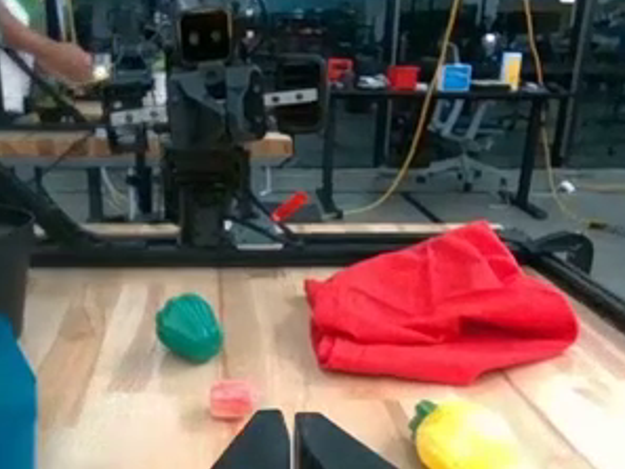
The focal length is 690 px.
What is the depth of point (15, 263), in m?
0.531
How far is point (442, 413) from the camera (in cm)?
39.0
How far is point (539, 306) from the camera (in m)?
0.550
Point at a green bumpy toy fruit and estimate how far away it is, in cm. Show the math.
Location: (186, 318)
Edges: (166, 304), (215, 354)
Size in the image = √((215 - 166)² + (354 - 304)²) = 70 px
True size ≈ 5.3 cm
Depth = focal length · true size / size in the image = 690 · 5.3 / 70 = 52.2 cm
